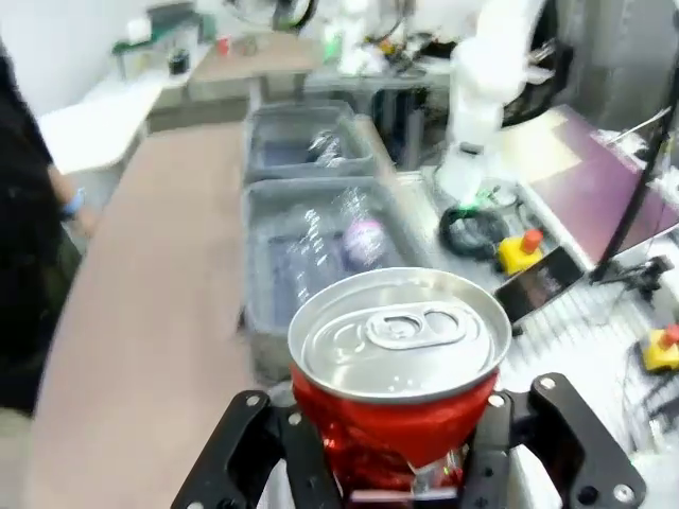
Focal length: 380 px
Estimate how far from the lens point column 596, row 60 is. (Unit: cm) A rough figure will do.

229 cm

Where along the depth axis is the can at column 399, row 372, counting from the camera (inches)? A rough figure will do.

4 in

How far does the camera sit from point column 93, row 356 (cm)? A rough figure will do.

44 cm

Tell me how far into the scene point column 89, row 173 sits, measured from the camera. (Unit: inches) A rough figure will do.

34 in

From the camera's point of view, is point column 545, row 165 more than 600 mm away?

Yes

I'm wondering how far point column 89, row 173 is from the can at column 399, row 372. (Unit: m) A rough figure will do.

1.06 m

